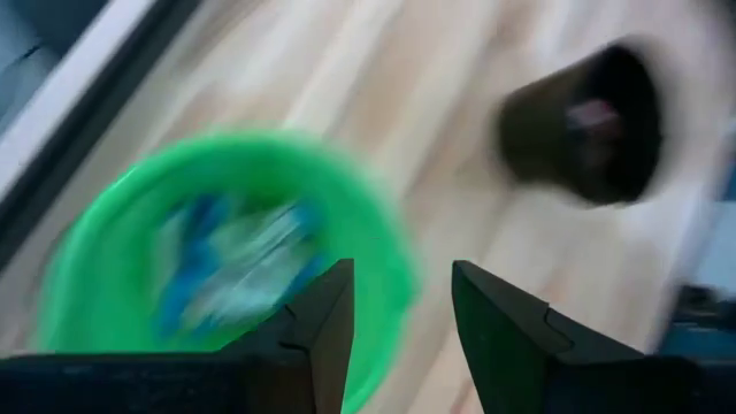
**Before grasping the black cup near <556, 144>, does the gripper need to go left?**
no

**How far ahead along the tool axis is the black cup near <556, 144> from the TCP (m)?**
0.224 meters

